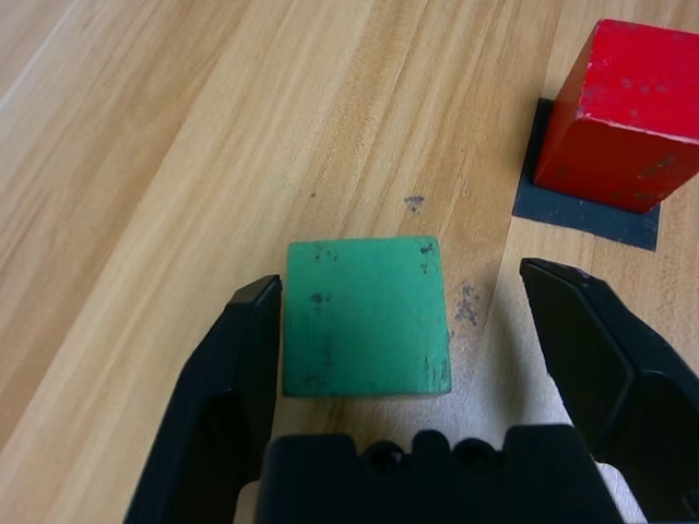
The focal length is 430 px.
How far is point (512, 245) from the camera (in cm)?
15.4
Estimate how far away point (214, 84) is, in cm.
18.8
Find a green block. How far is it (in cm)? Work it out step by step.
Pixel: (368, 317)
Edges: (282, 319), (445, 315)
Size in pixels = √((445 − 282)² + (319 − 315)²) = 163 px
Actual size ≈ 4.3 cm
Distance = focal length × actual size ÷ size in pixels = 430 × 4.3 ÷ 163 = 11.3 cm
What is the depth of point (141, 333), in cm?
15.2
